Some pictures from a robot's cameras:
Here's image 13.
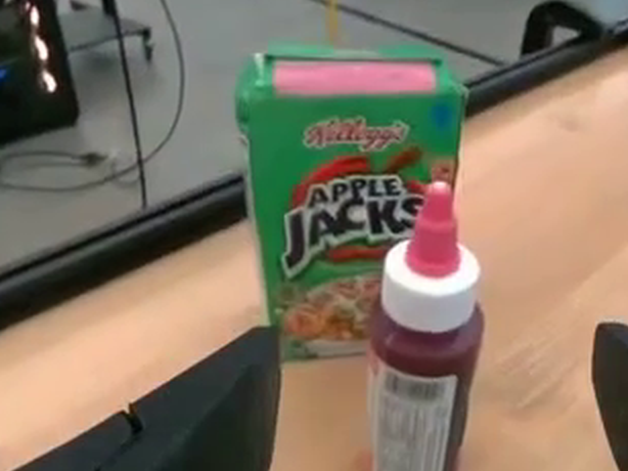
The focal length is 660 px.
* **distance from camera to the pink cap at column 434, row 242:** 0.176 m
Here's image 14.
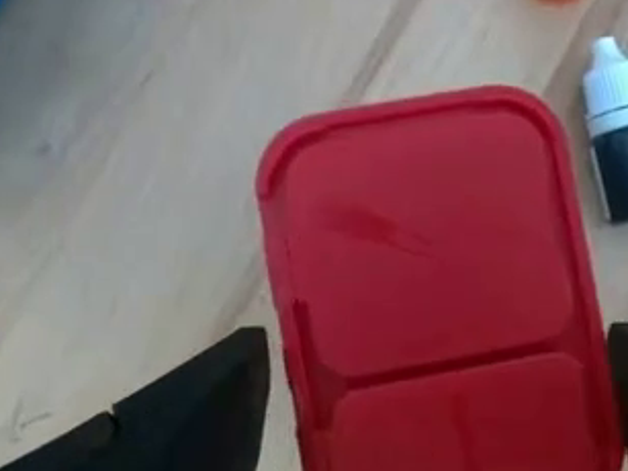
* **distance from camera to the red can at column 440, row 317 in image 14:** 0.093 m
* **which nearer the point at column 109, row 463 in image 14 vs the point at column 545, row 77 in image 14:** The point at column 109, row 463 in image 14
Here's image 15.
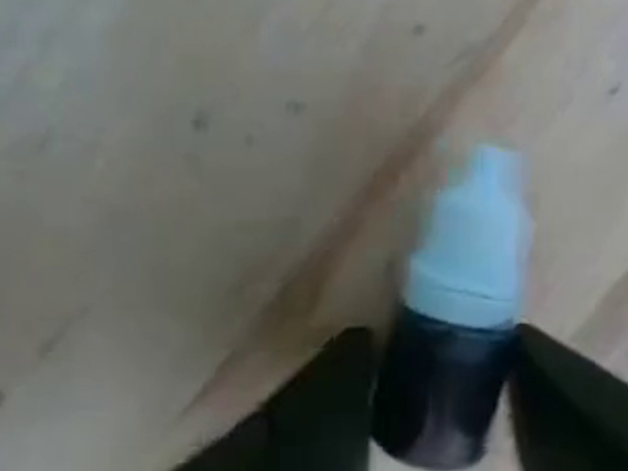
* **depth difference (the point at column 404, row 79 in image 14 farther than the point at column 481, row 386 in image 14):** 0.089 m
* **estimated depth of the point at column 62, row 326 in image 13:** 0.311 m
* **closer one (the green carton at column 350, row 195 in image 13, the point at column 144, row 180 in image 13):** The green carton at column 350, row 195 in image 13
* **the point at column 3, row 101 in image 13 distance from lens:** 2.232 m
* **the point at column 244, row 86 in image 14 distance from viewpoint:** 0.184 m
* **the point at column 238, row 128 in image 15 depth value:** 0.079 m
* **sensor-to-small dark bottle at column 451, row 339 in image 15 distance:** 0.084 m
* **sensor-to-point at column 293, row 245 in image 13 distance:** 0.252 m
